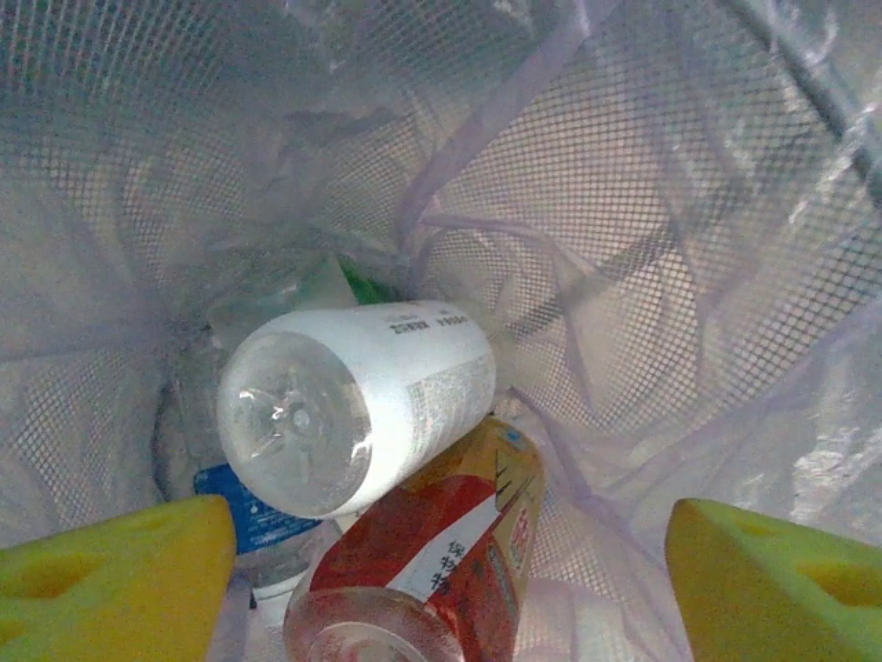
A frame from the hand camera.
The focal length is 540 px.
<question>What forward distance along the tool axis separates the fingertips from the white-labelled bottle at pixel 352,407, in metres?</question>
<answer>roughly 0.058 m</answer>
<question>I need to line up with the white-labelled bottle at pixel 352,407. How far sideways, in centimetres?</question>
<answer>left by 2.8 cm</answer>
